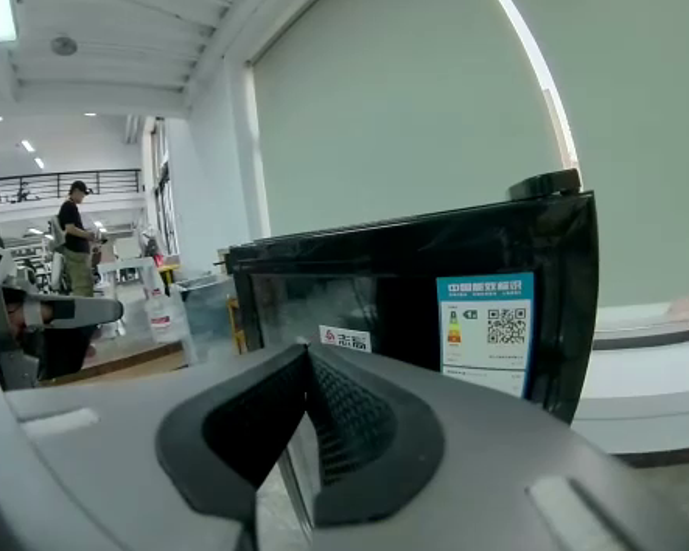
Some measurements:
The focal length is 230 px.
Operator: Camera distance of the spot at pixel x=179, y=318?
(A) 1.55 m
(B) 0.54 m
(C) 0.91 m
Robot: (A) 1.55 m
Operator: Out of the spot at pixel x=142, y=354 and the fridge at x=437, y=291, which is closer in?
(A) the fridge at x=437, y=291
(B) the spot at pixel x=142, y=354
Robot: (A) the fridge at x=437, y=291
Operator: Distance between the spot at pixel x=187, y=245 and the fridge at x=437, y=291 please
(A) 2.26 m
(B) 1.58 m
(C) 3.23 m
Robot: (C) 3.23 m
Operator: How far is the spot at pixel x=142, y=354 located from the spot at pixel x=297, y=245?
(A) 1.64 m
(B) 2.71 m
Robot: (B) 2.71 m
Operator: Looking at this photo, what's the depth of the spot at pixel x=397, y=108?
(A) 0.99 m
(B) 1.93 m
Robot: (A) 0.99 m
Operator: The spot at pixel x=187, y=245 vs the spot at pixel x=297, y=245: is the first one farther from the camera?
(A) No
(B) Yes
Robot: (B) Yes
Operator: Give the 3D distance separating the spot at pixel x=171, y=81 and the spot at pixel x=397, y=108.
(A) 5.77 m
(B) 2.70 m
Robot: (B) 2.70 m
